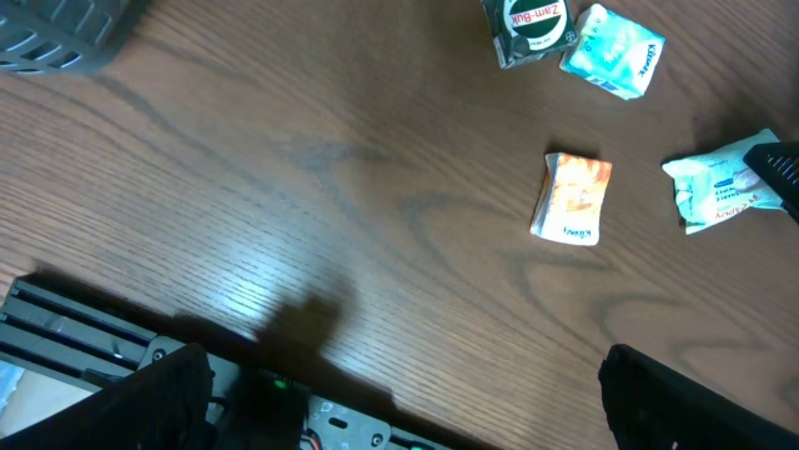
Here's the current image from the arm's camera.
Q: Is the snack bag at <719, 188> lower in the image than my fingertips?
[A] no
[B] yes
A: [A] no
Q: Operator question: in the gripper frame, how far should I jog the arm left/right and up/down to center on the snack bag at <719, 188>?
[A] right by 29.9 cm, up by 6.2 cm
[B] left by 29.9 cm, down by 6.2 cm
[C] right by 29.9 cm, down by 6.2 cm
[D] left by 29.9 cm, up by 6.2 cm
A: [C] right by 29.9 cm, down by 6.2 cm
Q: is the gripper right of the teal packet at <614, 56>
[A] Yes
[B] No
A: [B] No
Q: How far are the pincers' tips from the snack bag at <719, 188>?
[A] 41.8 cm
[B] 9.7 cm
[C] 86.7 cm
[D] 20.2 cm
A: [A] 41.8 cm
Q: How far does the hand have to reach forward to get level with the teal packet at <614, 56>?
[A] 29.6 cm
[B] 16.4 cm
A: [A] 29.6 cm
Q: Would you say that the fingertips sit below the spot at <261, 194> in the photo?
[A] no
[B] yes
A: [B] yes
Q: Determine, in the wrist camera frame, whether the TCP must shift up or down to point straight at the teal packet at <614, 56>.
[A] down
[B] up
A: [B] up
